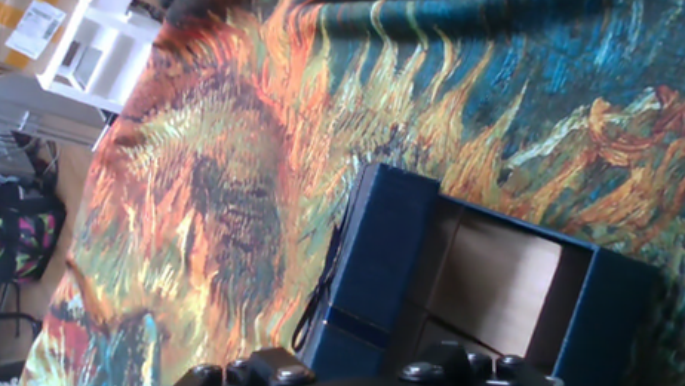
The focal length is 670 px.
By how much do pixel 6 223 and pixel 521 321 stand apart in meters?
2.722

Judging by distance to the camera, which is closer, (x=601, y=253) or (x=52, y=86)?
(x=601, y=253)

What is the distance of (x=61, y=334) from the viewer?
2.485ft

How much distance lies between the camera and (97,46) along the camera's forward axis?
1.624 m

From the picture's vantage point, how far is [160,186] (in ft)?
2.248

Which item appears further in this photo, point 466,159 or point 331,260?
point 466,159

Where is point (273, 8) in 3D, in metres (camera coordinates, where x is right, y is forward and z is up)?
(-0.063, 0.610, 0.169)

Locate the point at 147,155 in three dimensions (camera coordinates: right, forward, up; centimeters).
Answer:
(-20.3, 70.8, 4.0)

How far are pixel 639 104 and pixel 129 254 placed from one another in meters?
0.521

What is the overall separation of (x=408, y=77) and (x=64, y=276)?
0.496m

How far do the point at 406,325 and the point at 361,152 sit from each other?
0.565ft

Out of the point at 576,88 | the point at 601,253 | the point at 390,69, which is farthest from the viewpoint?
the point at 390,69

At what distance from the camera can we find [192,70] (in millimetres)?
677

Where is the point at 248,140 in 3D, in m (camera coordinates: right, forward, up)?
(-0.084, 0.601, 0.047)

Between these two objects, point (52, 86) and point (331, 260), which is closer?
point (331, 260)

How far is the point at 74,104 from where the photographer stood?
6.301 feet

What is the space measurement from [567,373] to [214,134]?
0.432m

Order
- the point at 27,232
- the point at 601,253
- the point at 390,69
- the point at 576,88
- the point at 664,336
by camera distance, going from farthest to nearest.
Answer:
the point at 27,232 > the point at 390,69 > the point at 576,88 > the point at 664,336 > the point at 601,253

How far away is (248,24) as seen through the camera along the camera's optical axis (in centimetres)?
63.1

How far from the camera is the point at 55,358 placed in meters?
0.759

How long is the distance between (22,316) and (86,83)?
4.659 ft

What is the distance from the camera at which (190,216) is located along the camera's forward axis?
64.0 centimetres

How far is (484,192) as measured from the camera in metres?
0.415
